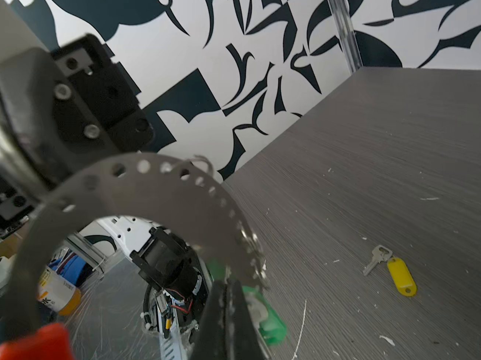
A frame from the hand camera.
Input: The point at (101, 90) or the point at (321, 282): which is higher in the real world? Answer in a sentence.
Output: The point at (101, 90) is higher.
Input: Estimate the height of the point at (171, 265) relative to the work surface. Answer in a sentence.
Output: Its height is 114 millimeters.
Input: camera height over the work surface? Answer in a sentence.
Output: The camera is at 387 millimeters.
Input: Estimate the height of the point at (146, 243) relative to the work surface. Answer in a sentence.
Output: It's 156 millimeters up.
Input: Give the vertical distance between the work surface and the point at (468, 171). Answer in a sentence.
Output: It's 0 millimeters up.
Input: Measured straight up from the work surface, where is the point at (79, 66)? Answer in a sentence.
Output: It's 402 millimeters up.
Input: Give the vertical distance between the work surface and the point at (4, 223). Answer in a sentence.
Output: It's 361 millimeters up.
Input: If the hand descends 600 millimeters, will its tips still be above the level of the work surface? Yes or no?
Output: No
